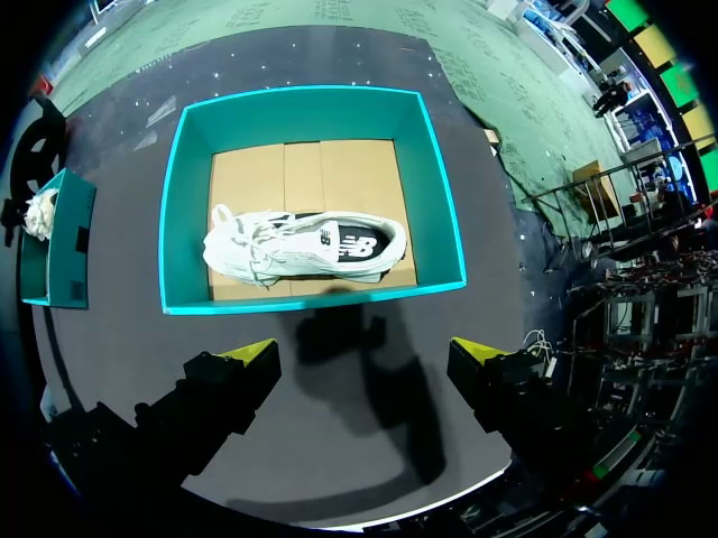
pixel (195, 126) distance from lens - 10.5 in.
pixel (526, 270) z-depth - 55.8 in.
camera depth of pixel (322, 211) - 15.2 in.
